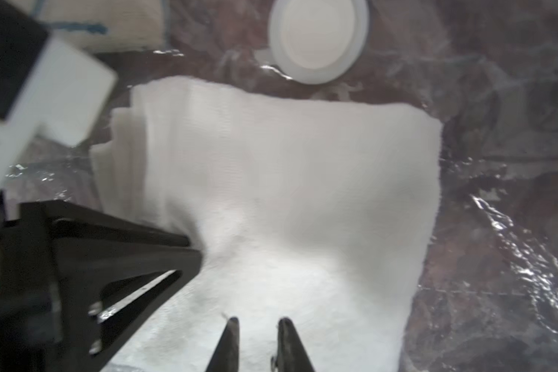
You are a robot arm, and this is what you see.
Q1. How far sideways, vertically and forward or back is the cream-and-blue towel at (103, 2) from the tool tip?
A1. Left: 0.111 m / up: 0.116 m / forward: 0.145 m

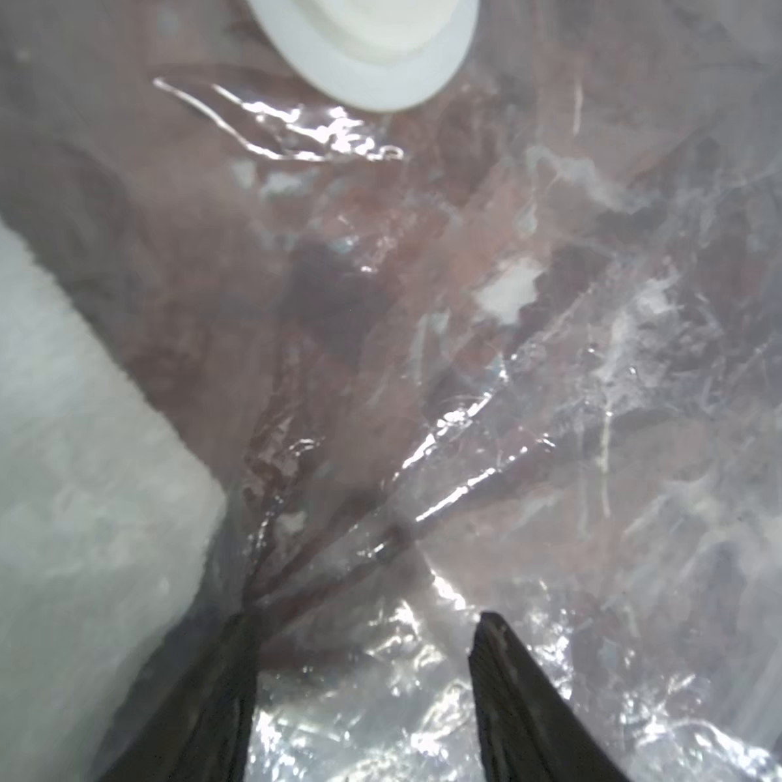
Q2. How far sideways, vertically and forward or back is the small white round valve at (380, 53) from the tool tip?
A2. Right: 0.004 m / up: 0.106 m / forward: 0.053 m

